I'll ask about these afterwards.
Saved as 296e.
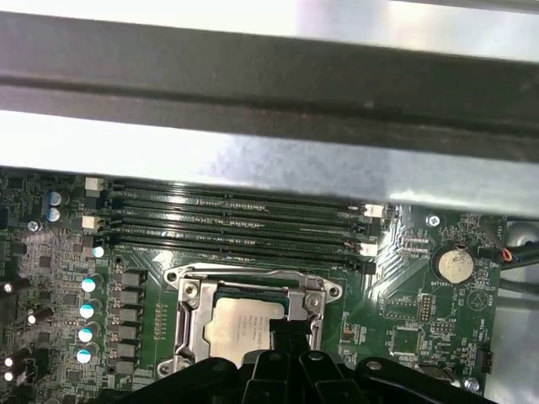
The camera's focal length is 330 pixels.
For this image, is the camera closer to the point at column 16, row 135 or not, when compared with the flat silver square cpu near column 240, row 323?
Yes.
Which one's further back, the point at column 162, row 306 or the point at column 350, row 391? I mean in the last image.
point at column 162, row 306
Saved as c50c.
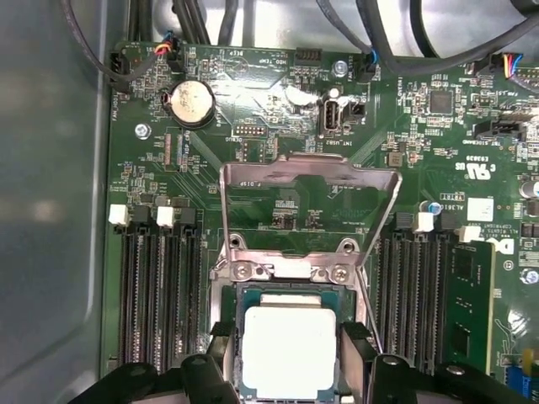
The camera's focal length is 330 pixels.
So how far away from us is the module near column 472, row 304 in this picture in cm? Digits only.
14.3
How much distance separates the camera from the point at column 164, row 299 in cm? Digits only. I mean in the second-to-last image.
19.6
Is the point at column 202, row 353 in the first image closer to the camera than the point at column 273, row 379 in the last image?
No.
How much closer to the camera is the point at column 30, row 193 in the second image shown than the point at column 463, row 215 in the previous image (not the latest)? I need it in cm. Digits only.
8.2
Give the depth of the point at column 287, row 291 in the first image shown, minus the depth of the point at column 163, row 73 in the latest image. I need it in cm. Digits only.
2.7
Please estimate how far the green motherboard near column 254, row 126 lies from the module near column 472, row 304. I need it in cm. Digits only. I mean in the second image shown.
12.7
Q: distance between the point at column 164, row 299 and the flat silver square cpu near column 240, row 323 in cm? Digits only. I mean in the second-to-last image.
4.8
